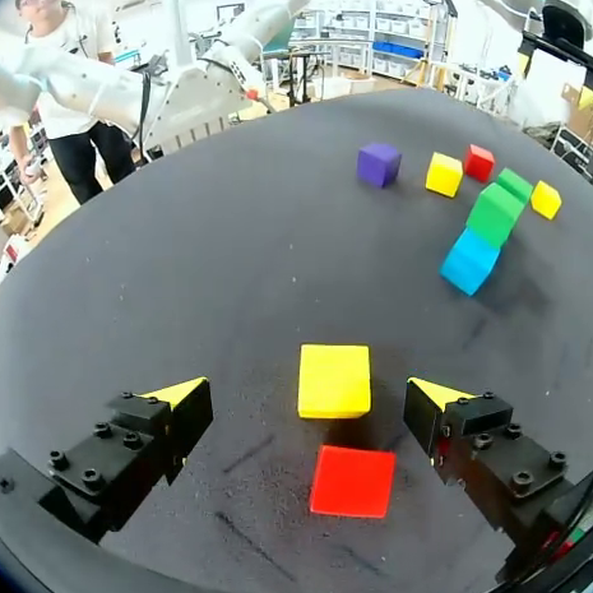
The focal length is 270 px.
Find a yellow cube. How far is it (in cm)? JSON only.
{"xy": [333, 373], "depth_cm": 11.0}
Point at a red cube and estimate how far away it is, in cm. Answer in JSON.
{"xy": [478, 166], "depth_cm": 24.8}
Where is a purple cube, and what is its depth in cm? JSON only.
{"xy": [379, 160], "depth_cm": 21.3}
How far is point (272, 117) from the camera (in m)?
0.335
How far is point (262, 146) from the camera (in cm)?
28.1
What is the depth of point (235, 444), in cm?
11.6
